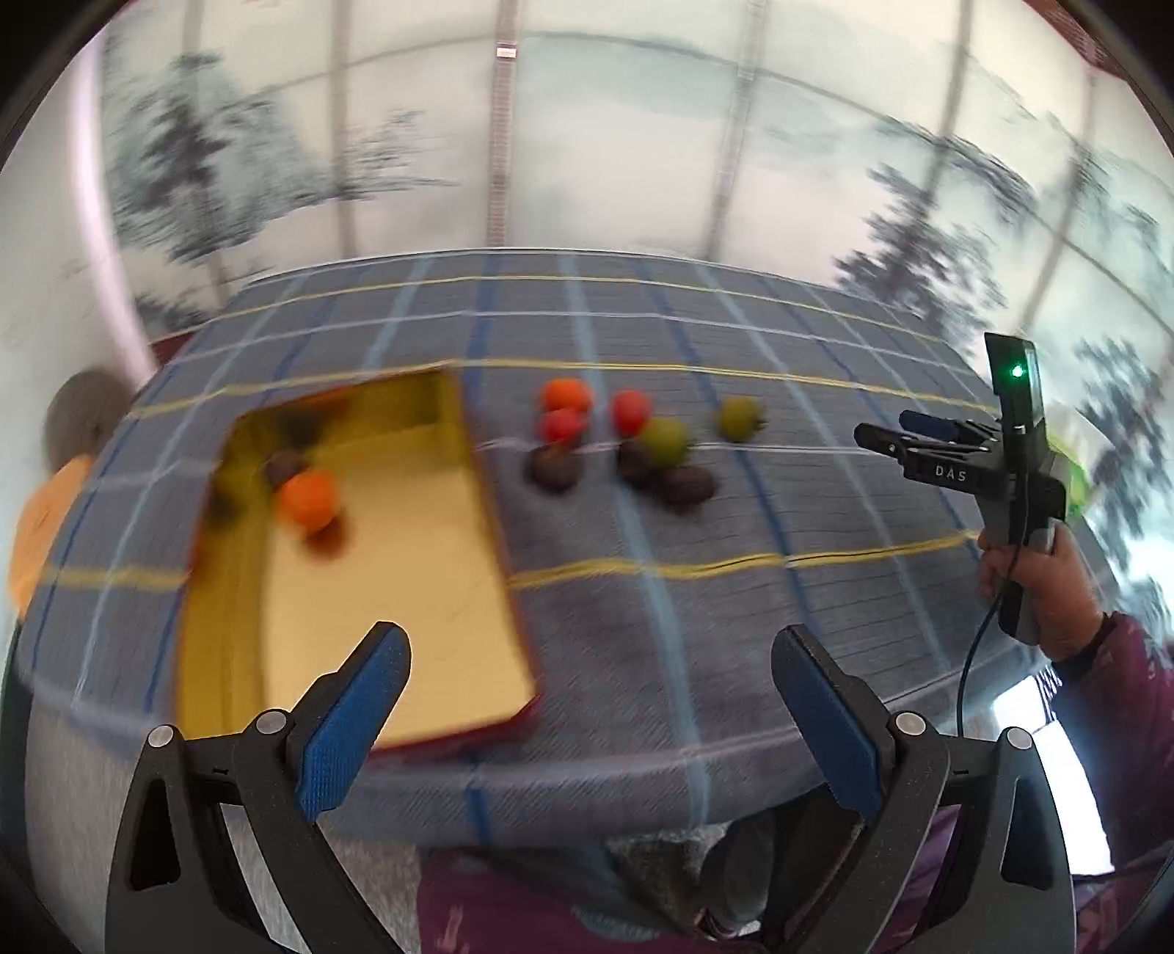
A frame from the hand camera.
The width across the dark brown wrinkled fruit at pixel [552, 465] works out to 3.6 cm.
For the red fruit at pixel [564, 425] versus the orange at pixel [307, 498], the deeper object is the red fruit.
